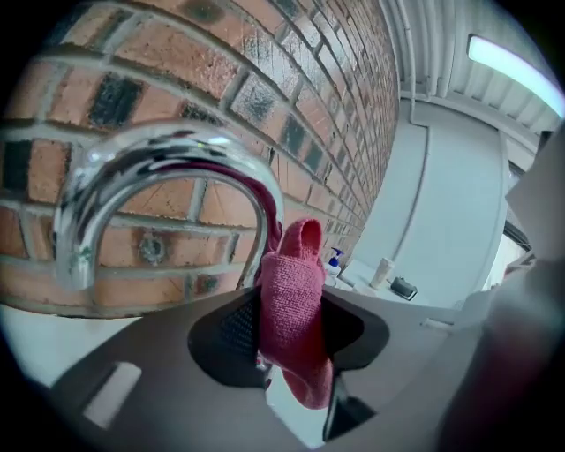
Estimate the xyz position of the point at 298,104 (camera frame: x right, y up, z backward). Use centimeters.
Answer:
(2.1, 17.2, -15.4)

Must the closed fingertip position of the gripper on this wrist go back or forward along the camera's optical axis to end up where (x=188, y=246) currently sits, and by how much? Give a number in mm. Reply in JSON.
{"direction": "forward", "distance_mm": 25}

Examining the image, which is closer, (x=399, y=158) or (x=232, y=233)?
(x=232, y=233)

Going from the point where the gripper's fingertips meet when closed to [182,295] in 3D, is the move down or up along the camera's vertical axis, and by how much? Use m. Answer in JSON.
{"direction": "down", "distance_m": 0.048}

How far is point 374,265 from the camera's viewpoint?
1.063m

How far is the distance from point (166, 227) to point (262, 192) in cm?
11.4

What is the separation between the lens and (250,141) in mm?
136

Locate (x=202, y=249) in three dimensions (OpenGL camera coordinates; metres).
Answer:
(-0.102, -0.032, -0.150)

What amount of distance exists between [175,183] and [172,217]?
35mm

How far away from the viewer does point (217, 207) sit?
144mm

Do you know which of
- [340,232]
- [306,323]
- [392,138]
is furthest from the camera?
[392,138]

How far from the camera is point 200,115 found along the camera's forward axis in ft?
0.292

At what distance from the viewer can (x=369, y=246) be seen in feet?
3.631

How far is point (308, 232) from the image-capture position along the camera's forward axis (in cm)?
8.3

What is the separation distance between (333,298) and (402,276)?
137.7 cm

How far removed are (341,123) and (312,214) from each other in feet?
0.740

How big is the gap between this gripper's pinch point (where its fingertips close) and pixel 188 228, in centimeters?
12.3

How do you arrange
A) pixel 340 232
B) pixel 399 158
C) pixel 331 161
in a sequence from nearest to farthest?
pixel 331 161, pixel 340 232, pixel 399 158

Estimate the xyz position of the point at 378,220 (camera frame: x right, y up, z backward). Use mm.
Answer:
(869, 32, -1081)

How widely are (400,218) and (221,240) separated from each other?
1383 mm

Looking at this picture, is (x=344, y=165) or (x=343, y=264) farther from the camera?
(x=343, y=264)

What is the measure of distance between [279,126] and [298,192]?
4.58 inches

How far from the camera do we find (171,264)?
4.95 inches

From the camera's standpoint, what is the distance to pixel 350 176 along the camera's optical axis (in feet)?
1.296

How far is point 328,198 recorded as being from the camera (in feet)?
1.128

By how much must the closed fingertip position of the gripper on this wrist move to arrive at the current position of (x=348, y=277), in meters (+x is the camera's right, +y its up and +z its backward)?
(0.368, -0.263, -0.595)

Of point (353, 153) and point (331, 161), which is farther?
point (353, 153)
